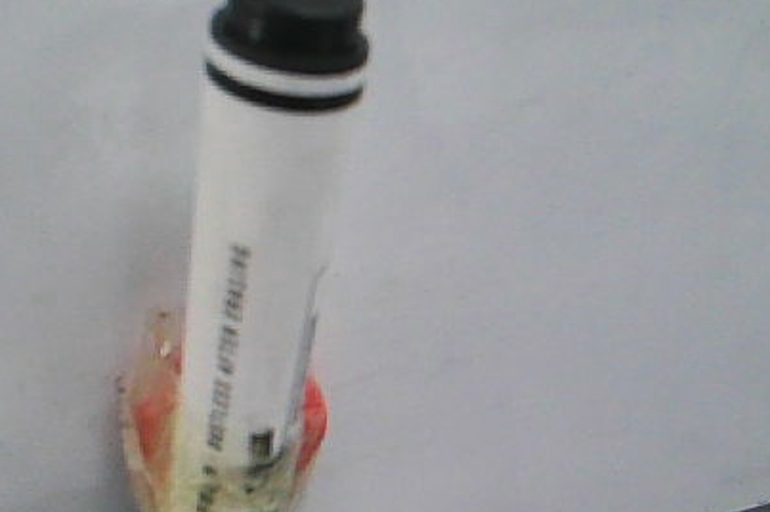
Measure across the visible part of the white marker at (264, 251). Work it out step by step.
Actual size ≈ 1.5 cm
Opposite edges: (193, 242), (326, 259)
Apparent size = sqrt((326 - 193)^2 + (259 - 242)^2) = 134 px
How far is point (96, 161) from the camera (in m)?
0.110
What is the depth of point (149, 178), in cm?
11.4
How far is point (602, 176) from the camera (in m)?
0.137
